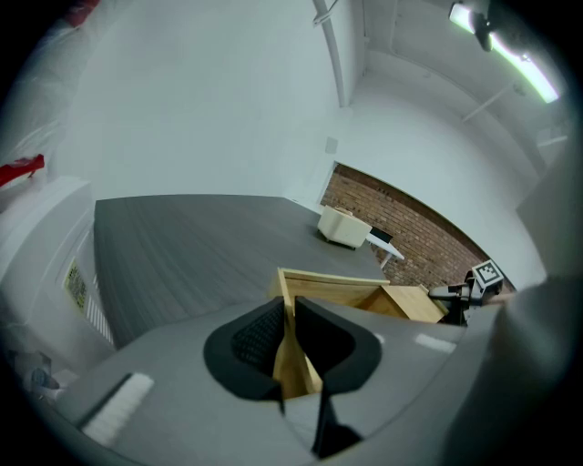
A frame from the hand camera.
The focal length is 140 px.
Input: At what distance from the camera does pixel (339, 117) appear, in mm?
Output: 1454 mm
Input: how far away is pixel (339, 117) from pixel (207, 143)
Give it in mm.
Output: 1885 mm
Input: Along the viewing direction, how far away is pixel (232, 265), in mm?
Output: 233 mm
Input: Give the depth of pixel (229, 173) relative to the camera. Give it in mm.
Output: 578 mm
